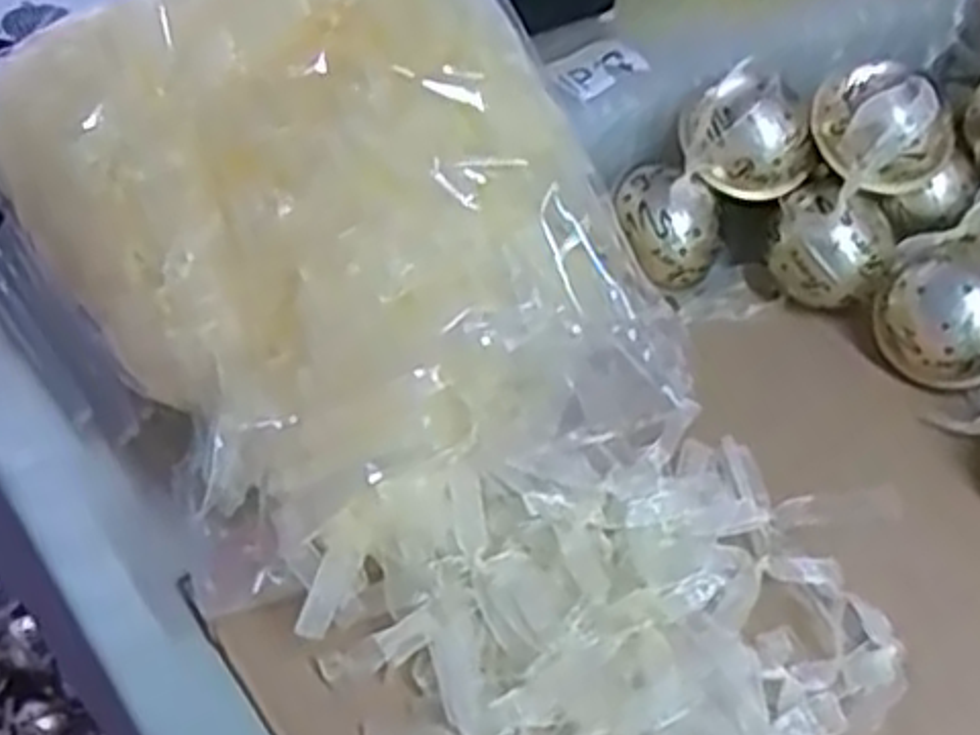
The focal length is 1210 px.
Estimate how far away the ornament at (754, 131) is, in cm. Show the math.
Edge pixels: (748, 60), (749, 202)
Physical size ≈ 6.3 cm
Apparent size = √((749 - 748)² + (202 - 60)²) = 142 px
Distance from the camera = focal length · physical size / apparent size = 1210 · 6.3 / 142 = 53.7 cm
